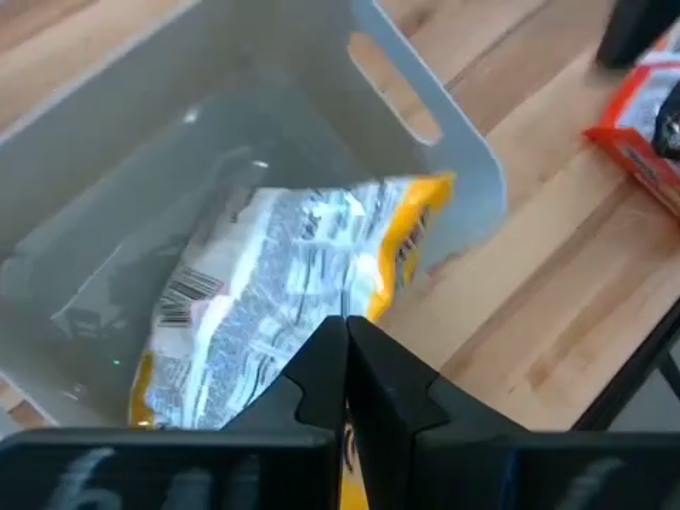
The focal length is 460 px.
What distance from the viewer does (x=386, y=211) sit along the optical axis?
15.9cm

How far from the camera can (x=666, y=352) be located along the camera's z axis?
336 mm

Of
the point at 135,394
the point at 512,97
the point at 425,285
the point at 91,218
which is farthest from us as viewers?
the point at 512,97

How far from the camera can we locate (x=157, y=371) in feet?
0.56

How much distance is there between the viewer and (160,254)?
8.57 inches

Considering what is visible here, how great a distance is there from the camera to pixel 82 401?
7.86 inches

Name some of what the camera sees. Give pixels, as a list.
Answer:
- clear plastic tub (427, 135)

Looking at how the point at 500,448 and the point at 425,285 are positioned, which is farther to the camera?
the point at 425,285

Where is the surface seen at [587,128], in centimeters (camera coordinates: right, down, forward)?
(16.8, -8.6, 32.4)

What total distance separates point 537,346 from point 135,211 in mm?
251

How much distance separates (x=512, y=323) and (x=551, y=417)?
66 millimetres

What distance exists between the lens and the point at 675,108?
0.29 metres

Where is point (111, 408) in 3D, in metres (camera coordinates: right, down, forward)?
(-0.106, 0.071, 0.204)

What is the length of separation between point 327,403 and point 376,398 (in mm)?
15

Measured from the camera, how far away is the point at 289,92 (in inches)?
9.78

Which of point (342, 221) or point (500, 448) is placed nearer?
point (500, 448)

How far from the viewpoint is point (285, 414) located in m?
0.06

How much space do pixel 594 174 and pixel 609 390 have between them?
145 mm
